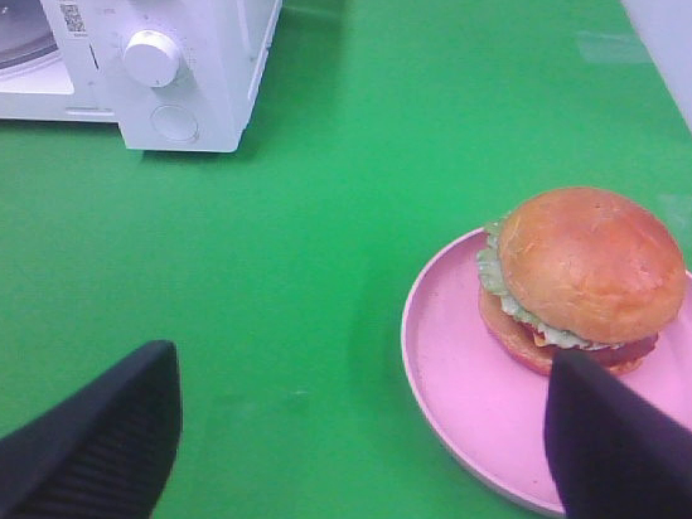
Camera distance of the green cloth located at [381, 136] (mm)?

544 mm

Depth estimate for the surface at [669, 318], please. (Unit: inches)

13.8 in

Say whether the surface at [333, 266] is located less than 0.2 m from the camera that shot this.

no

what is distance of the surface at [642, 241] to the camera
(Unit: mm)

346 mm

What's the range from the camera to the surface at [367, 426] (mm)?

371 mm

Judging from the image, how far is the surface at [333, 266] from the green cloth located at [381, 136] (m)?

0.152 m

